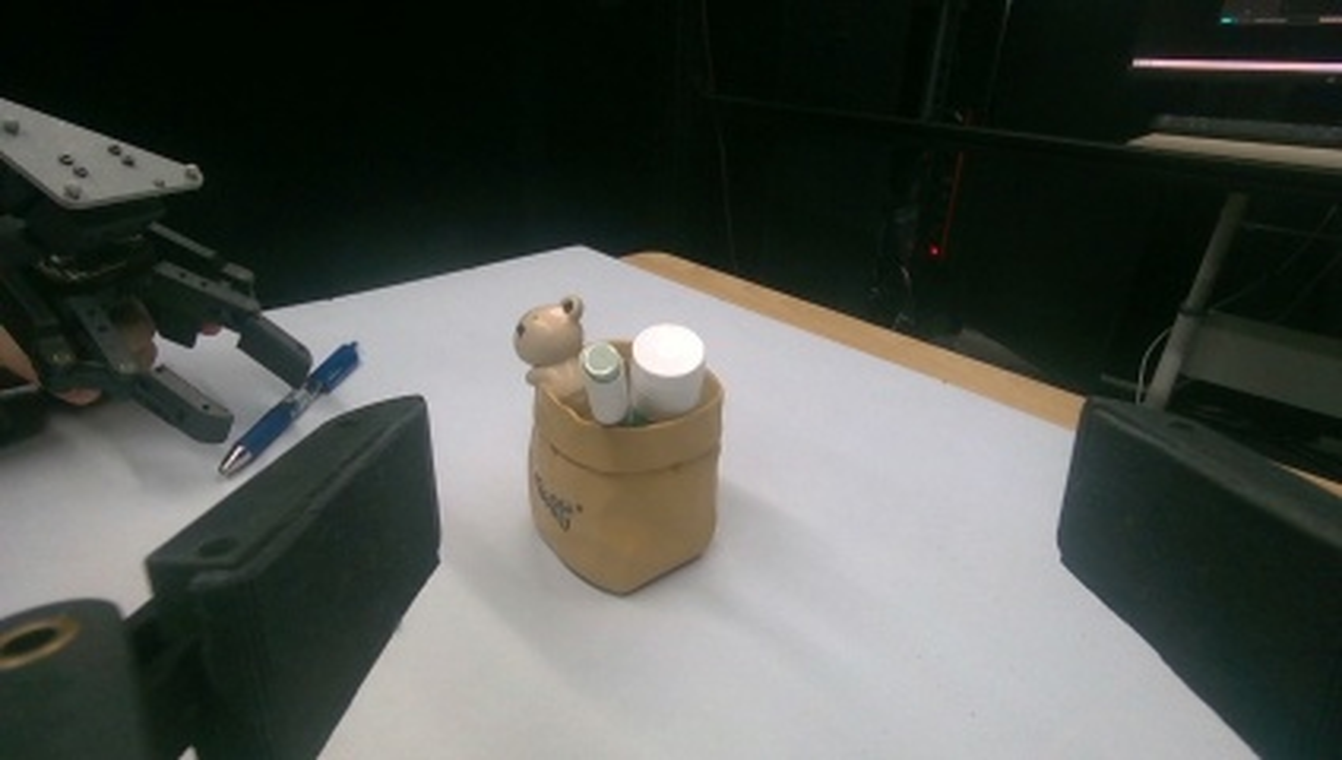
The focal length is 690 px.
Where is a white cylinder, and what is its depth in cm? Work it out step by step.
Position in the image: (669, 346)
Edges: (667, 324), (667, 419)
Span in pixels = 419 - 324 = 95 px
Physical span: about 3.3 cm
Distance from the camera = focal length * physical span / span in pixels = 690 * 3.3 / 95 = 24.0 cm
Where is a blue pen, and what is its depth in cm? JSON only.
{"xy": [333, 372], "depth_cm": 42.2}
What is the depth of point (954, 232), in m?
2.082
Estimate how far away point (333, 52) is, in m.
1.050
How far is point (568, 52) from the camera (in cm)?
136.3
